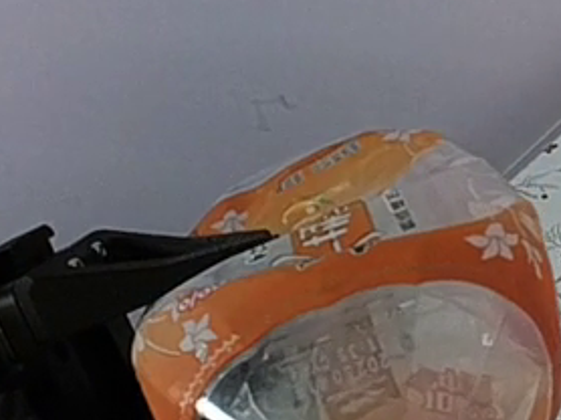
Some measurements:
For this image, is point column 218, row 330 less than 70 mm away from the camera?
no

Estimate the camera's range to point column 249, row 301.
approx. 145 mm

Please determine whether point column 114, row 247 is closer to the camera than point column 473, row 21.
yes

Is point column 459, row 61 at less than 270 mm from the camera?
no

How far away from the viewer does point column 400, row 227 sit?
approx. 151 mm

